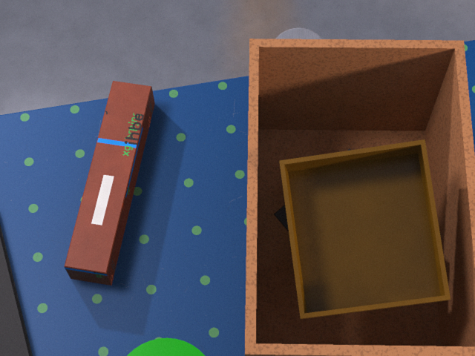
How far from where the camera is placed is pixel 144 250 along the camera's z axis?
0.98 meters

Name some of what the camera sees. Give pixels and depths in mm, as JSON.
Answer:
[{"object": "box", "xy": [110, 184], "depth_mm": 972}]

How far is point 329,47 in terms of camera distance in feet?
2.90

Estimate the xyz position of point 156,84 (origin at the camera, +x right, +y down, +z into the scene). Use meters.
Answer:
(-0.166, -0.193, 1.951)

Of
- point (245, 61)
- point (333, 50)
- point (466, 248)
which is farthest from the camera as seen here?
point (245, 61)

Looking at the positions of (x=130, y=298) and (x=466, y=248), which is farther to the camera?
(x=130, y=298)

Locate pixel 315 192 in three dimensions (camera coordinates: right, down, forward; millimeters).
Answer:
(71, 13, 857)

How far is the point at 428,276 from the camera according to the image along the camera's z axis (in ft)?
2.73

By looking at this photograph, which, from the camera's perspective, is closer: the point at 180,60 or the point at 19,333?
the point at 19,333

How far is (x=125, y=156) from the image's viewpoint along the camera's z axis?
3.233ft

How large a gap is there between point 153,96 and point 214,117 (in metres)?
0.07

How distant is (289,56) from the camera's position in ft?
2.95

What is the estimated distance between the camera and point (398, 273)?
2.743 ft

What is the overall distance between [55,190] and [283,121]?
256mm

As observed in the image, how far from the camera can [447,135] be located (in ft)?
3.00

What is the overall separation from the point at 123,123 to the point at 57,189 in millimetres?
101

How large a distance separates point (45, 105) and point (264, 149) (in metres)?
1.01

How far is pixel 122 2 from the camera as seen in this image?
203.7 centimetres
